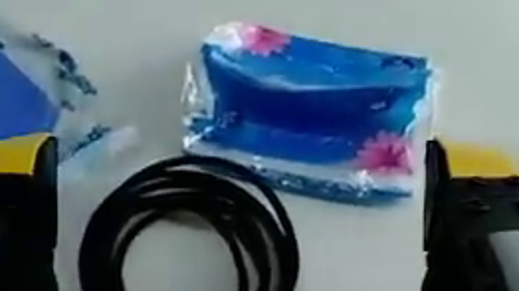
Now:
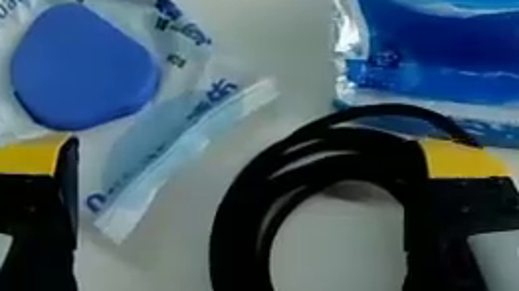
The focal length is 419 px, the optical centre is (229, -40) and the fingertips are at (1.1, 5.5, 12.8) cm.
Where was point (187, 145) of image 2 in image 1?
[66, 175]
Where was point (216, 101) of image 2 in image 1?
[92, 142]
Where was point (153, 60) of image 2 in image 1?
[51, 104]
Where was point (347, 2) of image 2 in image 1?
[197, 71]
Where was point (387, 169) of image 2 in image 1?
[215, 205]
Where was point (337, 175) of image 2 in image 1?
[178, 205]
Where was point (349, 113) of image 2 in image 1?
[190, 159]
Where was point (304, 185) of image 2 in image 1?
[153, 209]
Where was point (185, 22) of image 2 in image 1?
[78, 74]
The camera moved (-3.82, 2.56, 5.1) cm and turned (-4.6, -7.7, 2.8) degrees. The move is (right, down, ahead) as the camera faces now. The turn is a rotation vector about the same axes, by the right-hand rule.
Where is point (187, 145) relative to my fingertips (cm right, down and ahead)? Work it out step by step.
In image 1: (66, 175)
Lens distortion: too large to triangulate
Depth by eye ≈ 15.8 cm
Right of the camera ≈ -1.7 cm
Down from the camera ≈ 7.5 cm
Offset = (right, down, depth) − fingertips = (-1.7, 7.5, 15.8) − (1.1, 5.5, 12.8) = (-2.8, 2.0, 3.0) cm
Is that point where the fingertips would close? no
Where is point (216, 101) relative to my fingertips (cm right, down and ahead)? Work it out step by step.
In image 1: (92, 142)
Lens distortion: too large to triangulate
Depth by eye ≈ 18.0 cm
Right of the camera ≈ -0.6 cm
Down from the camera ≈ 6.3 cm
Offset = (right, down, depth) − fingertips = (-0.6, 6.3, 18.0) − (1.1, 5.5, 12.8) = (-1.7, 0.8, 5.2) cm
Is that point where the fingertips would close? no
